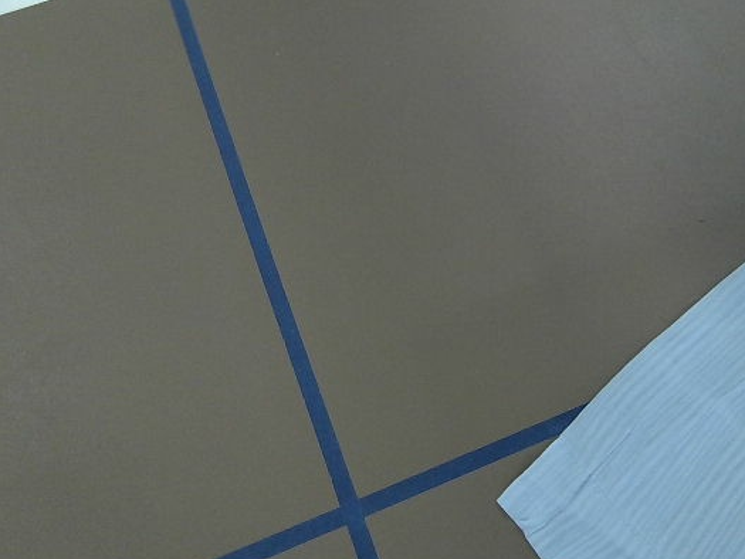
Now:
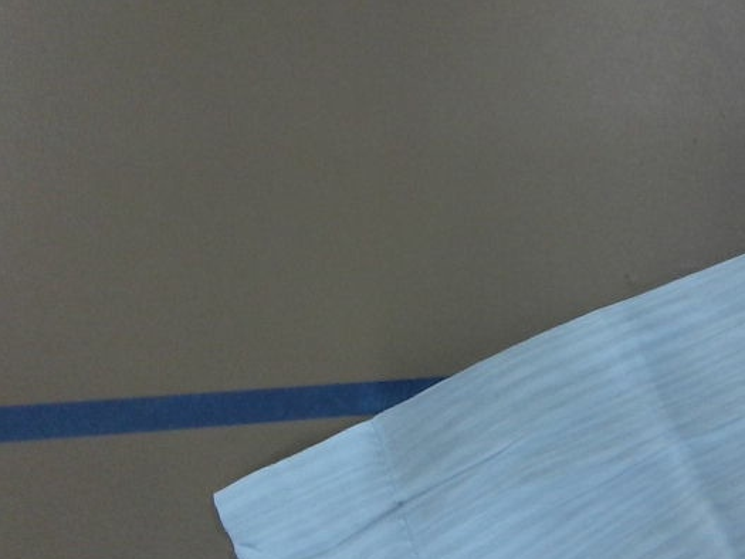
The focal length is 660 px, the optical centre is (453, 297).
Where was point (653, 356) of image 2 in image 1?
[691, 356]
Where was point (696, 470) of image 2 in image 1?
[736, 408]
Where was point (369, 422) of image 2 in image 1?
[559, 438]
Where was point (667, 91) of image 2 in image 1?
[645, 208]
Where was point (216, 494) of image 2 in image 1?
[498, 499]
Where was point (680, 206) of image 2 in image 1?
[676, 269]
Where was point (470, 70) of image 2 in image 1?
[537, 237]
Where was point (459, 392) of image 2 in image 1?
[597, 409]
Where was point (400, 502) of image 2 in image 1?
[589, 474]
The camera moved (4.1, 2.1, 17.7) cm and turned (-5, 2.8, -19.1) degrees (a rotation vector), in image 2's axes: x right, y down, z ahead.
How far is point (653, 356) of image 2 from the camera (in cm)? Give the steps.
Match in image 1: (691, 356)
Lens distortion: small
Corrected for the turn = (691, 356) rotated by (5, -2.8, 19.1) degrees = (632, 366)
Shift in x = 632 − 653 = -21 px
Pixels from centre = 632 − 453 = 179 px
Depth = (focal length × move right − pixels from centre × move ahead) / shift = (660 × 4.1 − 179 × 17.7) / (-21) = (2706 − 3168.3) / (-21) = -462.3 / (-21) = 22.0 cm
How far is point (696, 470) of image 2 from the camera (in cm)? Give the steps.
Match in image 1: (736, 408)
Lens distortion: small
Corrected for the turn = (736, 408) rotated by (5, -2.8, 19.1) degrees = (654, 427)
Shift in y = 427 − 470 = -43 px
Pixels from centre = 427 − 297 = 130 px
Depth = (focal length × move down − pixels from centre × move ahead) / shift = (660 × 2.1 − 130 × 17.7) / (-43) = (1386 − 2301) / (-43) = -915 / (-43) = 21.3 cm
